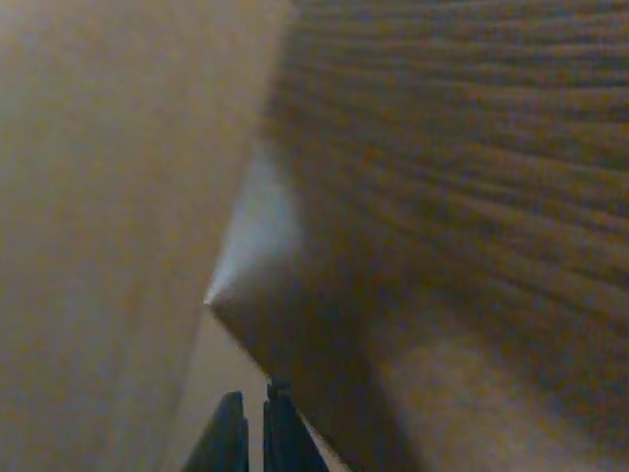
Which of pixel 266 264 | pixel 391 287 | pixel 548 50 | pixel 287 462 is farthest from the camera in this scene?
pixel 266 264

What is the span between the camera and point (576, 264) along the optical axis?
0.301 ft

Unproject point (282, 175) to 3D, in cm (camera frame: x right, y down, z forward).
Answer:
(-1.1, -2.0, 17.7)

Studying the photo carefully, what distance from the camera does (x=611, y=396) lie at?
91 mm

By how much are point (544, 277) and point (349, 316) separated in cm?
6.8

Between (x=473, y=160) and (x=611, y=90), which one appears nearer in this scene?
(x=611, y=90)

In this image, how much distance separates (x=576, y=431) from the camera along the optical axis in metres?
0.098

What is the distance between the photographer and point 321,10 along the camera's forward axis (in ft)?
0.462

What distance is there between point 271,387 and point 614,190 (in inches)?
6.22

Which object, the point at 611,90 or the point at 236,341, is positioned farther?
the point at 236,341

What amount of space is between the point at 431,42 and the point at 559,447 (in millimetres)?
79

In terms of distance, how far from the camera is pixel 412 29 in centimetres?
11.4

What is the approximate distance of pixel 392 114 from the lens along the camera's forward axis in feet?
0.407

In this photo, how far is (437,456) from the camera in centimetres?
13.2

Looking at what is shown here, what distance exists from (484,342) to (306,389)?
3.55 inches

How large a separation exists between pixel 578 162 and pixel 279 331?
0.434 feet

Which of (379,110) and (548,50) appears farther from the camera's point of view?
(379,110)

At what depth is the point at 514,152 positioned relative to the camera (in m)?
0.098

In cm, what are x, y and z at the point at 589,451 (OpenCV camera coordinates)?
(4.6, 3.6, 9.6)

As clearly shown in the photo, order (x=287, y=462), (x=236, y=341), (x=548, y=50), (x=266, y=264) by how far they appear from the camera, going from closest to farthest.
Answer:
(x=287, y=462)
(x=548, y=50)
(x=266, y=264)
(x=236, y=341)

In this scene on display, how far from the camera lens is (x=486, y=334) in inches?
4.40

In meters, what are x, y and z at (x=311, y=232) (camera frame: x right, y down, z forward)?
(-0.001, -0.001, 0.167)

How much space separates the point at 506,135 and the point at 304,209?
0.259 ft
